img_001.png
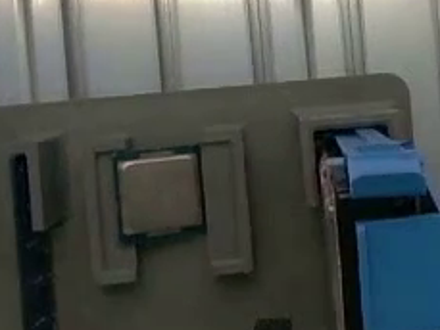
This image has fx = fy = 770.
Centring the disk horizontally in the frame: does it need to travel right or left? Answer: left
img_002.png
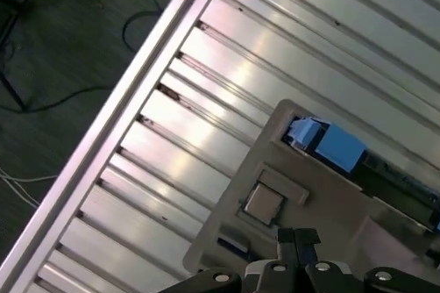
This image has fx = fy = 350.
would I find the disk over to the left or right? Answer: right
